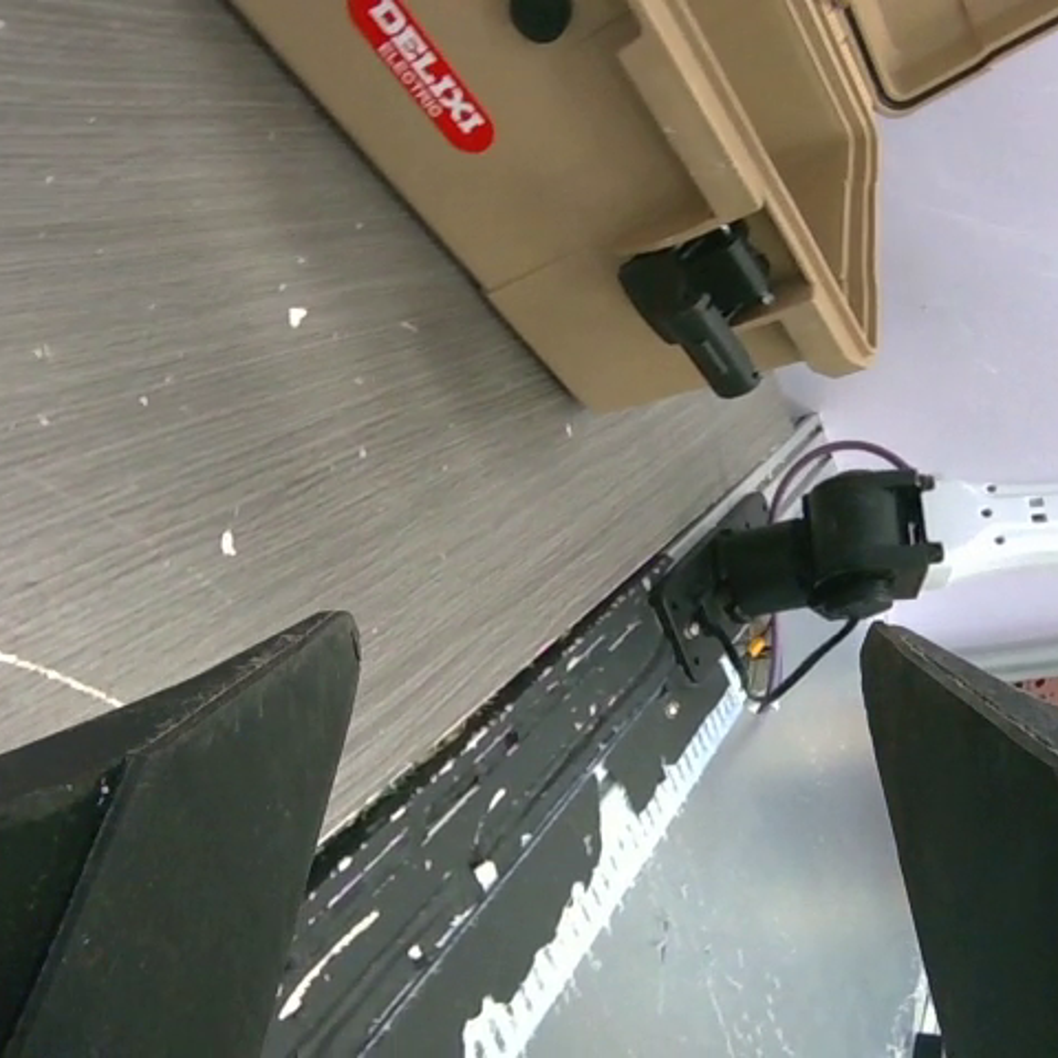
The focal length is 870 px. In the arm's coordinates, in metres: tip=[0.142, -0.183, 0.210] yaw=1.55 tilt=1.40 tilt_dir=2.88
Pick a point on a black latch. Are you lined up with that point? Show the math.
Black latch: pixel (695, 320)
Going straight down, the gripper lands at: (68, 735)
Offset right in the image ~ 0.129 m
Offset up in the image ~ 0.165 m
Image right, in the arm's axes = (cos(yaw), sin(yaw)) = (cos(1.55), sin(1.55)) = (0.021, 1.000)
Image up, in the arm's axes = (-sin(yaw), cos(yaw)) = (-1.000, 0.021)
Move = offset right * image right + offset up * image up = 0.129 * (0.021, 1.000) + 0.165 * (-1.000, 0.021) = (-0.162, 0.132) m
New position = tip + move = (0.142, -0.183) + (-0.162, 0.132) = (-0.020, -0.051) m
Length of the move = sqrt((-0.162)**2 + 0.132**2) = 0.209 m
Lined up (within 0.02 m)? 0.209 >= 0.02, so no
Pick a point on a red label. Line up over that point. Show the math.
Red label: pixel (406, 49)
Going straight down, the gripper lands at: (68, 735)
Offset right in the image ~ 0.033 m
Offset up in the image ~ 0.275 m
Image right, in the arm's axes = (cos(yaw), sin(yaw)) = (cos(1.55), sin(1.55)) = (0.021, 1.000)
Image up, in the arm's axes = (-sin(yaw), cos(yaw)) = (-1.000, 0.021)
Move = offset right * image right + offset up * image up = 0.033 * (0.021, 1.000) + 0.275 * (-1.000, 0.021) = (-0.274, 0.039) m
New position = tip + move = (0.142, -0.183) + (-0.274, 0.039) = (-0.132, -0.144) m
Length of the move = sqrt((-0.274)**2 + 0.039**2) = 0.277 m
Already lined up (within 0.02 m)? 0.277 >= 0.02, so no
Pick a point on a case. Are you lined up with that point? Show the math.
Case: pixel (567, 142)
Going straight down, the gripper lands at: (68, 735)
Offset right in the image ~ 0.093 m
Offset up in the image ~ 0.252 m
Image right, in the arm's axes = (cos(yaw), sin(yaw)) = (cos(1.55), sin(1.55)) = (0.021, 1.000)
Image up, in the arm's axes = (-sin(yaw), cos(yaw)) = (-1.000, 0.021)
Move = offset right * image right + offset up * image up = 0.093 * (0.021, 1.000) + 0.252 * (-1.000, 0.021) = (-0.250, 0.098) m
New position = tip + move = (0.142, -0.183) + (-0.250, 0.098) = (-0.108, -0.085) m
Length of the move = sqrt((-0.250)**2 + 0.098**2) = 0.269 m
Lined up (within 0.02 m)? 0.269 >= 0.02, so no
